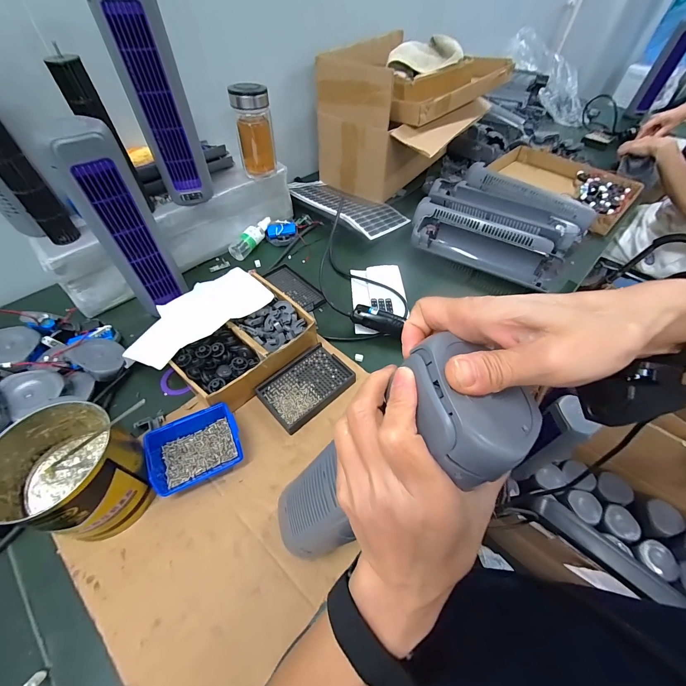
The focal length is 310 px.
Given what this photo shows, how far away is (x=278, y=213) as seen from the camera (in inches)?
30.23

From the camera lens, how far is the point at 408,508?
0.16 metres

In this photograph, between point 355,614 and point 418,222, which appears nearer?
point 355,614

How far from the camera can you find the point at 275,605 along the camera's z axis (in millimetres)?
339

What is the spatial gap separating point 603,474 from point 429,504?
958 millimetres

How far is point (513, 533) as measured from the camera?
608 mm

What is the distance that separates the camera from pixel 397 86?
29.44 inches

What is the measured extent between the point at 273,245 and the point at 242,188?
13.1 cm

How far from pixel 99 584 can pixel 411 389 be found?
0.42m

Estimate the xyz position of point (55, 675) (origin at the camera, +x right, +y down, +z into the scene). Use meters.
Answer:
(-0.277, 0.321, 0.303)

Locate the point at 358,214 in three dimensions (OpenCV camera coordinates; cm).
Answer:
(3.8, -30.6, 74.7)

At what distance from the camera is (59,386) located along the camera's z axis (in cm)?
44.7

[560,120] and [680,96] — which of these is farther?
[680,96]

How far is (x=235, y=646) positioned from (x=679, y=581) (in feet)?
3.08

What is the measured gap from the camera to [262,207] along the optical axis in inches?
28.94

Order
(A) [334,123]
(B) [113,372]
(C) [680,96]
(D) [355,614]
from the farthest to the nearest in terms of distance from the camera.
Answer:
(C) [680,96] > (A) [334,123] > (B) [113,372] > (D) [355,614]

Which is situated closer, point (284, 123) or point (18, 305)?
point (18, 305)

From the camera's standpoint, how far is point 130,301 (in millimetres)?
633

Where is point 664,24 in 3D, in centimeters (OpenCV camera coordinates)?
(162.6, -161.3, 158.7)

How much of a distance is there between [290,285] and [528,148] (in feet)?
2.98

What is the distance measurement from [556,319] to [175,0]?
1.66m

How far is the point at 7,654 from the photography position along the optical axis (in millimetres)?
302

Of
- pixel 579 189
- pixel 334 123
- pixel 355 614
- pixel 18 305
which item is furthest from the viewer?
pixel 579 189
